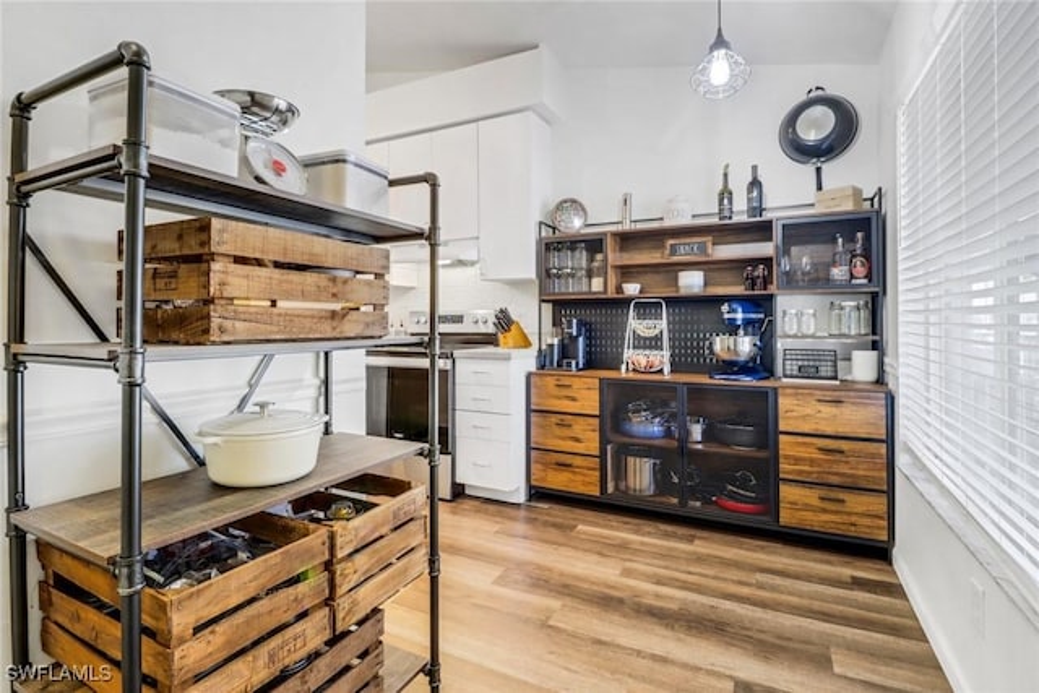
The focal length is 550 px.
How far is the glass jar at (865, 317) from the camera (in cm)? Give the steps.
Edge pixels: (864, 299), (864, 335)
Actual size ≈ 19.0 cm
Size in the image = 335 - 299 = 36 px
Distance from the camera = focal length * actual size / size in the image = 550 * 19.0 / 36 = 290.3 cm
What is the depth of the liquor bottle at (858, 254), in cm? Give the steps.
Edge pixels: (859, 231), (859, 284)
Actual size ≈ 27.1 cm
Size in the image = 284 - 231 = 53 px
Distance from the camera = focal length * actual size / size in the image = 550 * 27.1 / 53 = 281.2 cm
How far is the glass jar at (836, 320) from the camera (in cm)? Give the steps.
Edge pixels: (835, 301), (835, 335)
Actual size ≈ 18.4 cm
Size in the image = 335 - 301 = 34 px
Distance from the camera = focal length * actual size / size in the image = 550 * 18.4 / 34 = 297.6 cm
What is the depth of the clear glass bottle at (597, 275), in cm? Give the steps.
Edge pixels: (598, 252), (597, 292)
Actual size ≈ 25.4 cm
Size in the image = sqrt((598 - 597)^2 + (292 - 252)^2) = 40 px
Distance from the camera = focal length * actual size / size in the image = 550 * 25.4 / 40 = 349.2 cm
